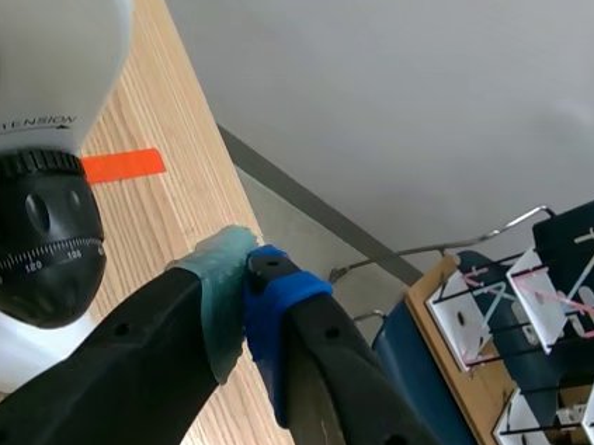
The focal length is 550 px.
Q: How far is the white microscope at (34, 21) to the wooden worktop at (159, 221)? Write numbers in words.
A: twenty-seven centimetres
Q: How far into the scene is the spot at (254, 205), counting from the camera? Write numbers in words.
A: one hundred forty-eight centimetres
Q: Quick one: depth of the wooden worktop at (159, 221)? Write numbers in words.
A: forty centimetres
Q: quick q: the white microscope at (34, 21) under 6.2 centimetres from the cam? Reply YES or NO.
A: NO
